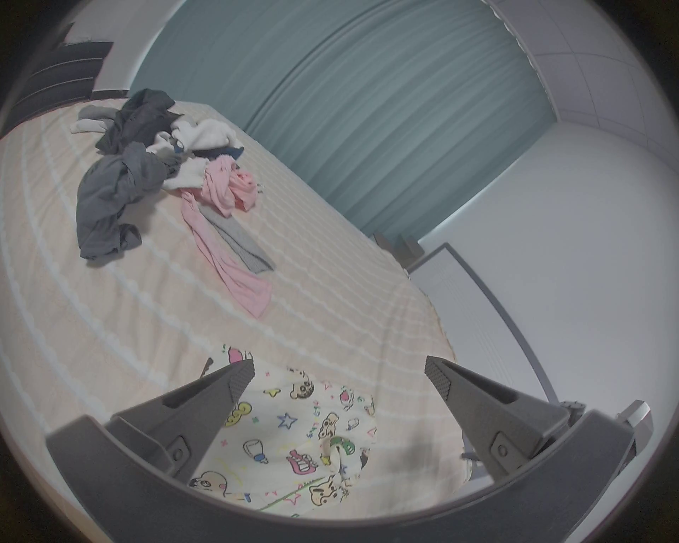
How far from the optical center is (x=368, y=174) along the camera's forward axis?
1.34 meters

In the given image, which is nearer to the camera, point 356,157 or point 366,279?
point 366,279

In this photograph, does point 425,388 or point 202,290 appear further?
point 425,388

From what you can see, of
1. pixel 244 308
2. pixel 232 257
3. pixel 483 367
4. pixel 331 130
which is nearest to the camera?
pixel 244 308

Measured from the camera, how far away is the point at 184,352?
7.34 inches

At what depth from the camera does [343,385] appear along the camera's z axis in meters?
0.35

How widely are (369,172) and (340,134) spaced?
0.36m

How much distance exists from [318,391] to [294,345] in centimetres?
10.3

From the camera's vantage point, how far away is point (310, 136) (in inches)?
45.48

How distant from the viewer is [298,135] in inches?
45.23

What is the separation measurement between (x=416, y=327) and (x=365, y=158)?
1.23m

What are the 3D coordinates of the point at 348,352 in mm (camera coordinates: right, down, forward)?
(24, 201, 434)

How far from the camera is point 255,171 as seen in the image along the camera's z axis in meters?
0.68

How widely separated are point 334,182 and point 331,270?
102.4 cm

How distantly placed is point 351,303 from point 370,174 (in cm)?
115.9

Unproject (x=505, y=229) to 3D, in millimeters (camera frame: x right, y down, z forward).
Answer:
(1205, -303, 1019)

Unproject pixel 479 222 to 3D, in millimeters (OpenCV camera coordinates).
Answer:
(1148, -396, 1239)

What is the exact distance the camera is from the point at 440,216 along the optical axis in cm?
157.3

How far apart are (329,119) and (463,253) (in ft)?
4.57

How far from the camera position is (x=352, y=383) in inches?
14.79

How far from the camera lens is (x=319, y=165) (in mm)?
1288

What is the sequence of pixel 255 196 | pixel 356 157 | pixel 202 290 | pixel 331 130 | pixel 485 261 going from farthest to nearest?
pixel 356 157 → pixel 331 130 → pixel 485 261 → pixel 255 196 → pixel 202 290

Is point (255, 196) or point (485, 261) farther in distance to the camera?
point (485, 261)
